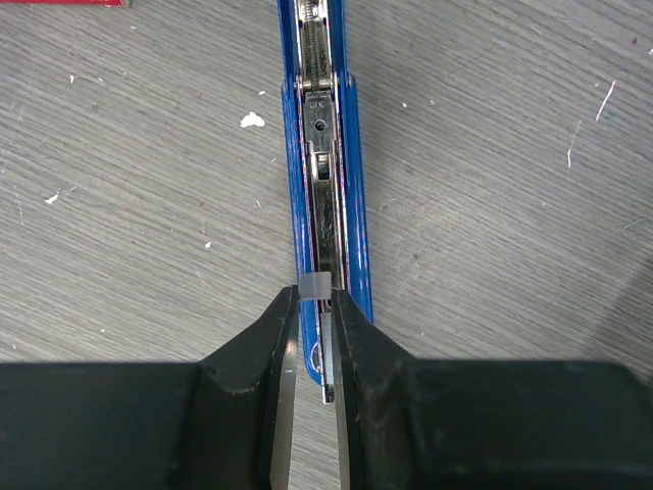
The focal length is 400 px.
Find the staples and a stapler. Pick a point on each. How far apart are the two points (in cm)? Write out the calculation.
Staples: at (314, 287), depth ≈ 14.9 cm
Stapler: at (318, 153), depth ≈ 15.3 cm
Gap in the image plane ≈ 5.1 cm
Depth gap = 15.3 - 14.9 = 0.4 cm
Total distance = √(gap in the image plane² + depth gap²) = √(5.1² + 0.4²) = 5.1 cm
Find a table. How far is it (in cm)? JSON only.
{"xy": [123, 204], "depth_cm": 19.3}
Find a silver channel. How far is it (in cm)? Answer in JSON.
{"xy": [323, 218], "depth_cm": 15.9}
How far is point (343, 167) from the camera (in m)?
0.158
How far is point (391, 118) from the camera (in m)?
0.177
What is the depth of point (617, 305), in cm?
19.6
